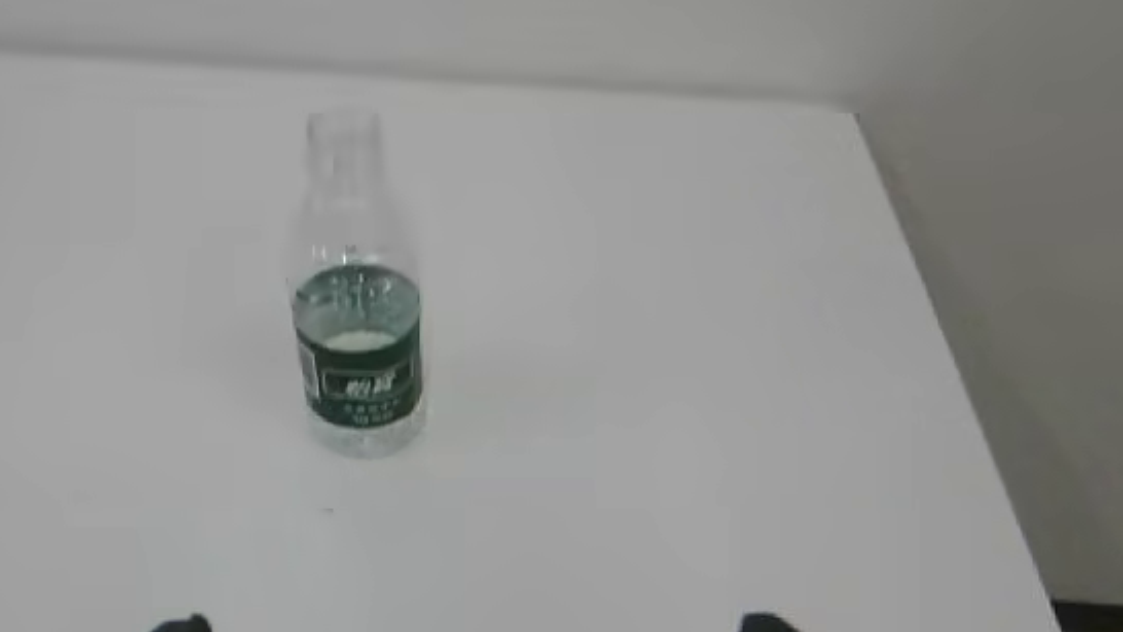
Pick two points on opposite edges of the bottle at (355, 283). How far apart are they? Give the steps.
Real span ≈ 5.4 cm
Edge pixels: (291, 291), (414, 277)
Apparent span = √((414 - 291)² + (291 - 277)²) = 124 px
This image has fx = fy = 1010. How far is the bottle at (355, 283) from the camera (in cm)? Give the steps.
Depth = focal length · real span / apparent span = 1010 · 5.4 / 124 = 44.0 cm
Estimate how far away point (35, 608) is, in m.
0.434
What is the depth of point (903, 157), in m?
0.769
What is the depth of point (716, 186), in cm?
67.6
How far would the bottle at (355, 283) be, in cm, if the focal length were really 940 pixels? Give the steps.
Depth = focal length · real span / apparent span = 940 · 5.4 / 124 = 40.9 cm
